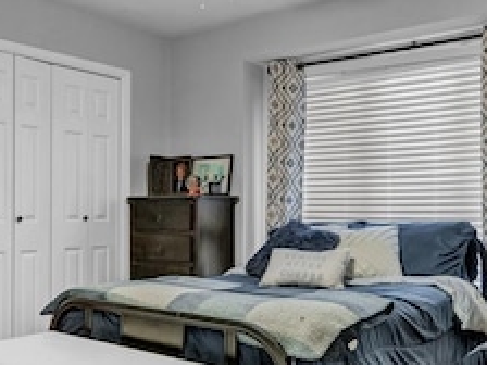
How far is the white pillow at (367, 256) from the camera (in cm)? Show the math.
Edge pixels: (340, 247), (399, 247)
True size: about 32.1 cm
Apparent size = 399 - 340 = 59 px
Focal length: about 710 px
Distance from the camera = focal length * true size / apparent size = 710 * 32.1 / 59 = 386.3 cm
